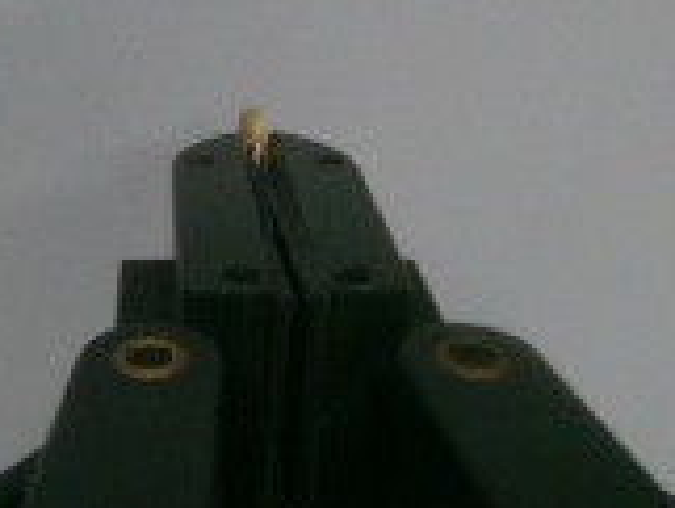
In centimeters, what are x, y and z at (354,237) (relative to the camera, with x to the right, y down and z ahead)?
(0.1, -0.2, 8.7)

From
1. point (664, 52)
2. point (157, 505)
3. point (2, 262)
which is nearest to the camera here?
point (157, 505)

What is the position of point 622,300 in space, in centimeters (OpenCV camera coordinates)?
(4.2, 0.6, 14.9)

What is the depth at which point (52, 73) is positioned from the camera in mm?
149

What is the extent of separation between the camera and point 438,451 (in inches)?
2.75

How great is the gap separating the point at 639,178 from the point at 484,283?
3.4 cm

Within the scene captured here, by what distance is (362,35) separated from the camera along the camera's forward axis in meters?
0.162

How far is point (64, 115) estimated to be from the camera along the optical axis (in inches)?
5.74

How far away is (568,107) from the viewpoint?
6.38 inches

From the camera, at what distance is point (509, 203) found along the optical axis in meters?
0.152

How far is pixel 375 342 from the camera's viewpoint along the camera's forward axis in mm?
81

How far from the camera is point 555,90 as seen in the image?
0.536 ft

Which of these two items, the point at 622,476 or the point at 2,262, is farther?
the point at 2,262

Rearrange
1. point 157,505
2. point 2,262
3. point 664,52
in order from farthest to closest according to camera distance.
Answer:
1. point 664,52
2. point 2,262
3. point 157,505

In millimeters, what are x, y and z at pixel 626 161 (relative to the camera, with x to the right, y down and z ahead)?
(46, -16, 159)

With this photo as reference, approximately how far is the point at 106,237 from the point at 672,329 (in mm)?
86

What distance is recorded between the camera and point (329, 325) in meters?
0.079

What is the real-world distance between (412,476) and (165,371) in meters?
0.021

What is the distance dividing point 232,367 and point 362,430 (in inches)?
0.49

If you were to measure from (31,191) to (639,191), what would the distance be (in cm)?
9.8

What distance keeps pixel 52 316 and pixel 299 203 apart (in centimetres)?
5.7

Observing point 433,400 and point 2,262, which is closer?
point 433,400

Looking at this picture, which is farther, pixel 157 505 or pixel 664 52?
pixel 664 52
